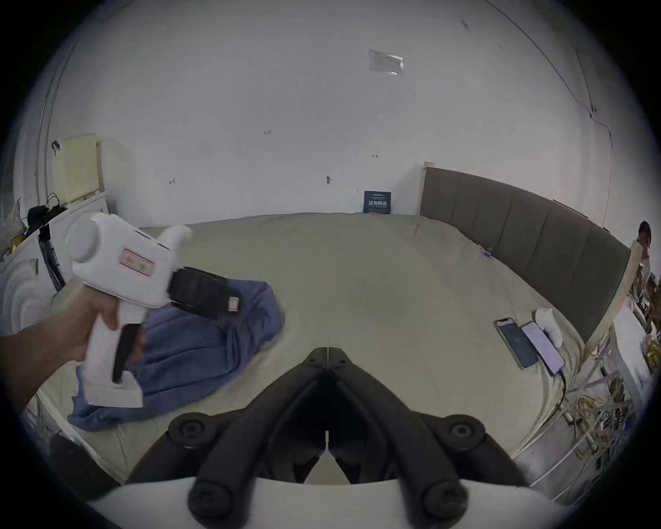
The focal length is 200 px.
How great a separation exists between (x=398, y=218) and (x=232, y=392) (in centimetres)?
100.6

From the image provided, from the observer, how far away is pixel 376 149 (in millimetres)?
985

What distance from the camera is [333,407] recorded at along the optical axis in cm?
8.1

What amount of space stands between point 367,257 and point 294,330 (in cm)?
33.1

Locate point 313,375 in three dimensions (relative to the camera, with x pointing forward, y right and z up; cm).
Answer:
(8.0, -0.8, -5.0)

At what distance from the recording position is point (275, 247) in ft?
2.10

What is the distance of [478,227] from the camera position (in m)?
0.64

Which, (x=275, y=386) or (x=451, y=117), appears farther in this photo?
(x=451, y=117)

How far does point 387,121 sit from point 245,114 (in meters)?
0.79

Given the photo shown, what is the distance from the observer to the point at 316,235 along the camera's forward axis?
748mm

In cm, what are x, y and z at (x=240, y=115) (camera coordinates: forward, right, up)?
(78.0, -48.9, 80.9)

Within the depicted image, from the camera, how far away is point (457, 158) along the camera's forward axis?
1037mm

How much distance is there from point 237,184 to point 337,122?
653 millimetres

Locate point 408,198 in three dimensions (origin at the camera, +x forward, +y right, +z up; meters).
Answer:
(1.147, 0.502, 0.426)

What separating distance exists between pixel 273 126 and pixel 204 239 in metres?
0.69

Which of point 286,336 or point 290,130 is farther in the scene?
point 290,130

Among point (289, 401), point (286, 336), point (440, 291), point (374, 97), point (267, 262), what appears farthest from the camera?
point (374, 97)

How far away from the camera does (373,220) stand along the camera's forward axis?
3.018ft

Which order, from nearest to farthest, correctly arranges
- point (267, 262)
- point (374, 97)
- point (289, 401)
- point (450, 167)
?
point (289, 401)
point (267, 262)
point (374, 97)
point (450, 167)

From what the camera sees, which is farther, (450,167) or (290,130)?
(450,167)

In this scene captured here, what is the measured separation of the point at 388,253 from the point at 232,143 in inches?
38.92

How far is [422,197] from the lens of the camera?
1.06 m

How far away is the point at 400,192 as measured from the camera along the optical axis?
1128 millimetres
